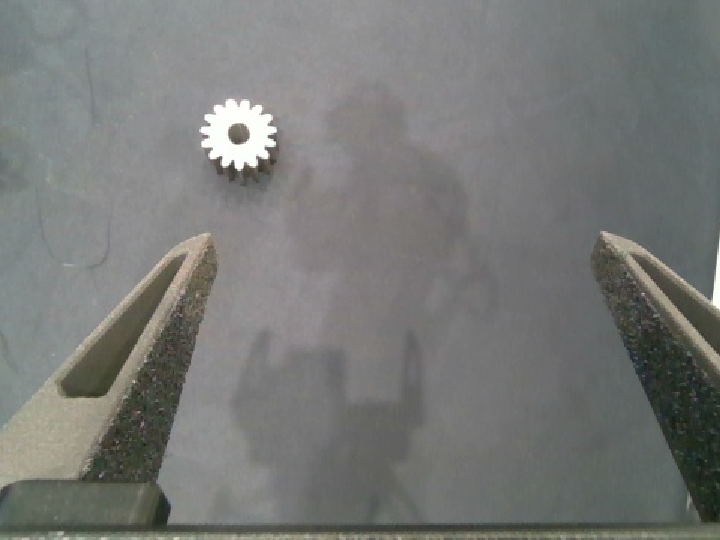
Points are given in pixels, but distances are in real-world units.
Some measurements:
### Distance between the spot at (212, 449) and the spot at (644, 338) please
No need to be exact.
About 30 cm, straight-line.

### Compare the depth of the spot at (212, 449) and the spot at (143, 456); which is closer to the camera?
It's the spot at (143, 456).

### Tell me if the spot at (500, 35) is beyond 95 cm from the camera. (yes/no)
No

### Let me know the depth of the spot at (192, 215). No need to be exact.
About 35 cm.

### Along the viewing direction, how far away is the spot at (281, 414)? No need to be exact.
Looks like 34 cm.

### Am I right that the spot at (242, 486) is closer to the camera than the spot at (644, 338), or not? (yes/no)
No

